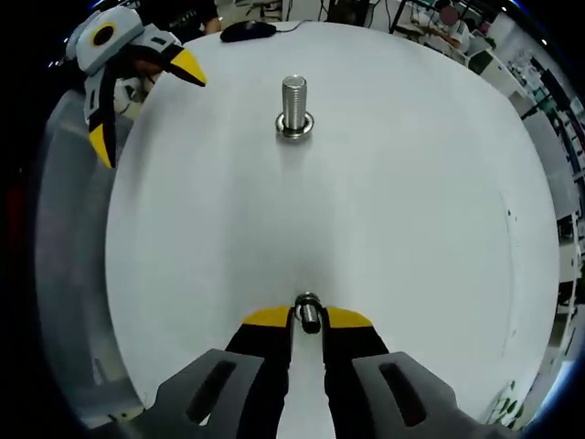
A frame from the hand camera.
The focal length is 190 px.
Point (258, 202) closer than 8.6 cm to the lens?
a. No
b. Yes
a.
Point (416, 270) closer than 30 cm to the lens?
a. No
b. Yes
b.
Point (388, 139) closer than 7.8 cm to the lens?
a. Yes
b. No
b.
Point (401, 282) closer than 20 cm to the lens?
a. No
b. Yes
b.
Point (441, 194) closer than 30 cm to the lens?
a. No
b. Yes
b.
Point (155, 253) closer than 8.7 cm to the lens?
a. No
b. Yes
a.
